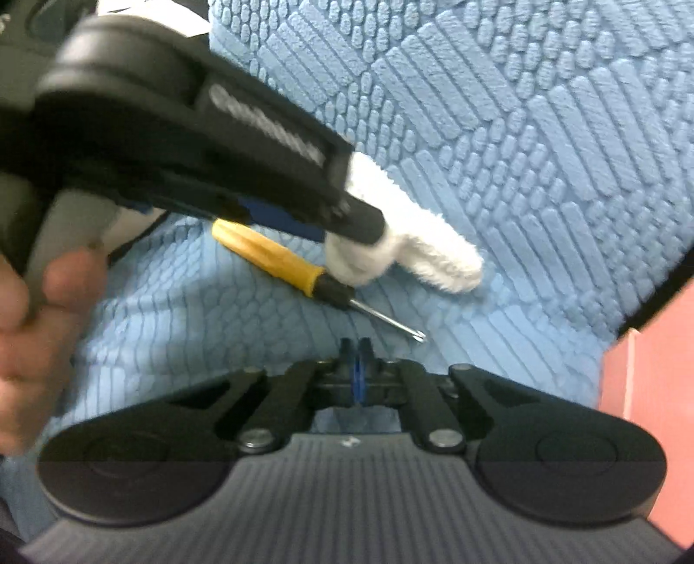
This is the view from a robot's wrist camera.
<question>Along the viewing direction, how far away is the spot at (507, 394)? Measure in centimeters. Digits only.</question>
<answer>7.3</answer>
<question>The spot at (119, 269) — depth? Measure in centimeters. Digits only.</question>
<answer>23.2</answer>
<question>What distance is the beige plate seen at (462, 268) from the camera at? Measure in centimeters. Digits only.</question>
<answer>No beige plate in view</answer>
<question>Locate a blue textured blanket and estimate the distance from the camera (centimeters).</question>
<answer>(521, 152), 14.2 centimetres</answer>
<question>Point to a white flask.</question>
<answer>Not visible</answer>
<question>Give the depth of the yellow-handled screwdriver seen at (278, 258) relative to the camera. Measure in centimeters. Digits only.</question>
<answer>18.5</answer>
